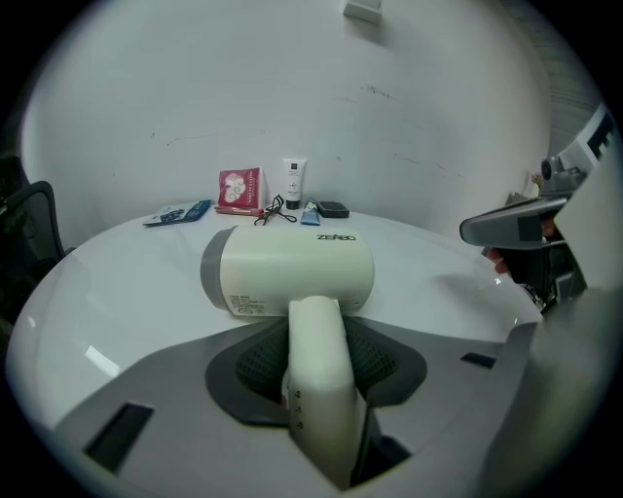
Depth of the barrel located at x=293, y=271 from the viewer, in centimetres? 9.4 cm.
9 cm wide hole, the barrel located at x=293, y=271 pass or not Yes.
